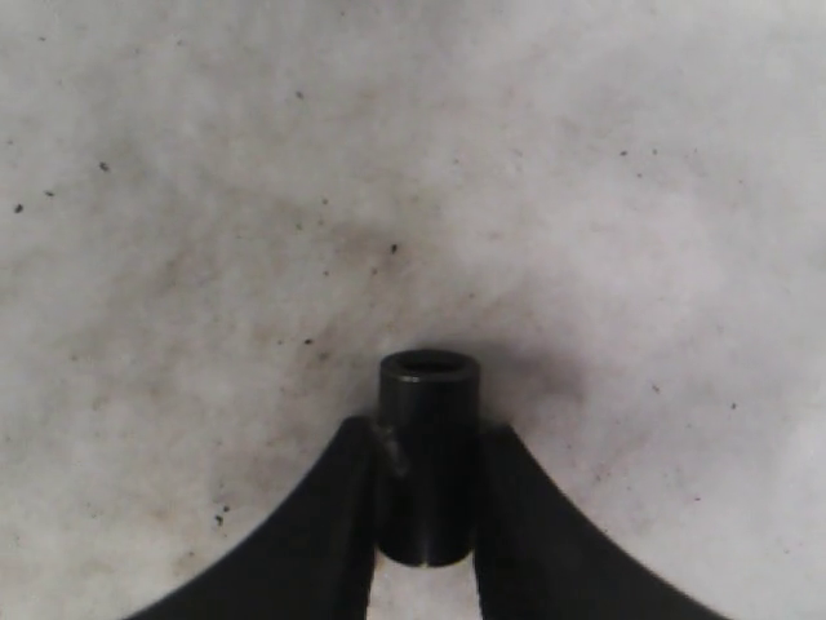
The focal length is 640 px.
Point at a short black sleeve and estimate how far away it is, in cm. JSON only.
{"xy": [429, 486], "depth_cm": 10.3}
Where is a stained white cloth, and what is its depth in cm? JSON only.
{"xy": [258, 193], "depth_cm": 11.4}
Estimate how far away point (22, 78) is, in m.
0.107
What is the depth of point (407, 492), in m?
0.104
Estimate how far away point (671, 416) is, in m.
0.129
